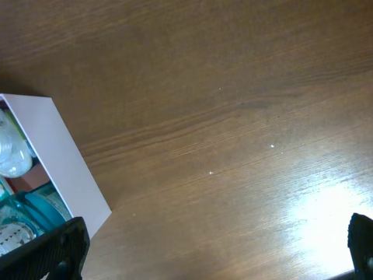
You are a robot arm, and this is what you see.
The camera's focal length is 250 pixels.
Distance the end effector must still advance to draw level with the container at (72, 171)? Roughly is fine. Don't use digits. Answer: Twenty centimetres.
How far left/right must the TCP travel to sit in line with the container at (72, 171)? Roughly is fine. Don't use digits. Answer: Eighteen centimetres left.
